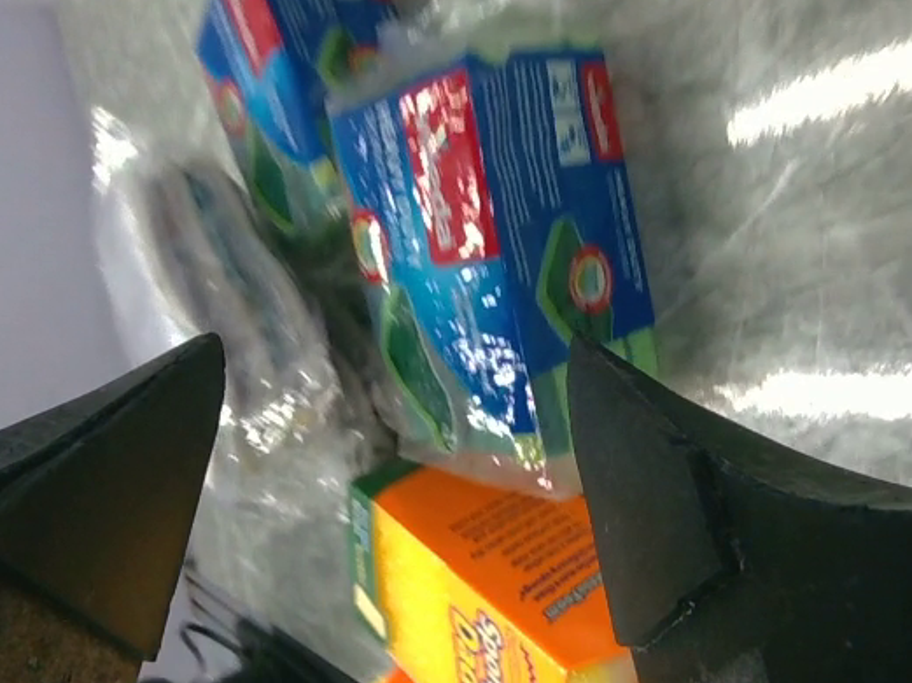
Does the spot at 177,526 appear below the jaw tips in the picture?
Yes
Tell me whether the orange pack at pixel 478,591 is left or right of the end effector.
Right
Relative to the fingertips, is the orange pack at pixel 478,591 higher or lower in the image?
Lower
